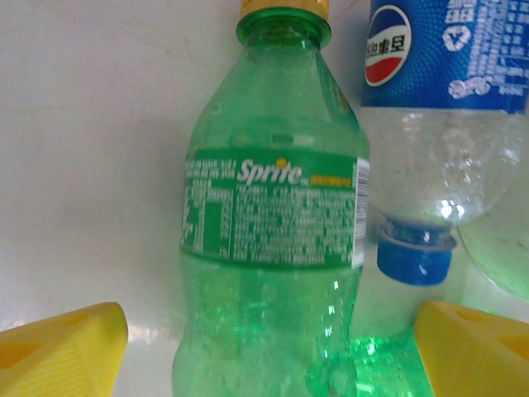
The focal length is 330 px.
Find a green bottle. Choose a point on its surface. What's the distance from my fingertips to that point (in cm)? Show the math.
Where the fingertips would meet: pixel (270, 319), depth ≈ 9.4 cm
Green bottle: pixel (278, 165), depth ≈ 8.3 cm
Ahead = object depth − fingertip depth = 8.3 − 9.4 = -1.1 cm
Right of the fingertips ≈ 0.2 cm
Down from the fingertips ≈ -4.3 cm
Distance = √(ahead² + right² + down²) = √((-1.1)² + 0.2² + (-4.3)²) = 4.4 cm
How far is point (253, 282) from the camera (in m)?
0.09
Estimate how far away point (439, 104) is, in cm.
10.5
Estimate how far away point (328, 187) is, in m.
0.09
